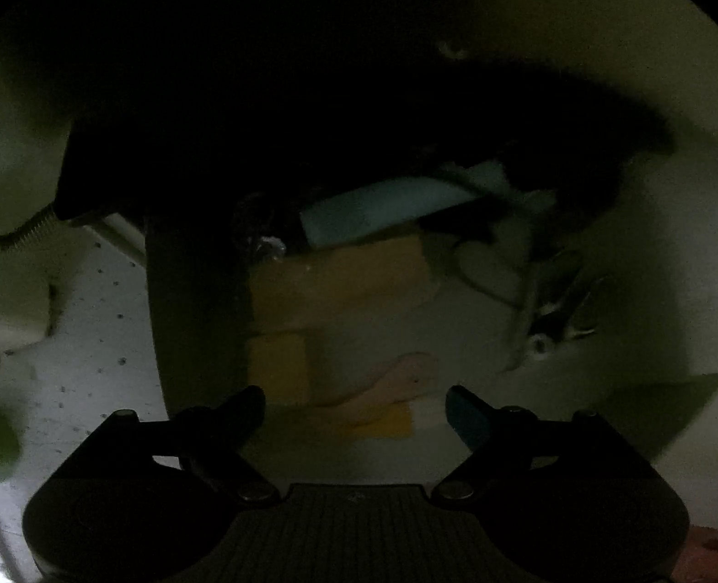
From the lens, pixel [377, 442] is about 24.3 cm away.
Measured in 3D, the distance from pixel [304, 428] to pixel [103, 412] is 68.4 cm.
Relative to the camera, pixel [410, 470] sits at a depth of 24.0 cm.
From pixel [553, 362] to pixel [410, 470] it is 16.2 cm.
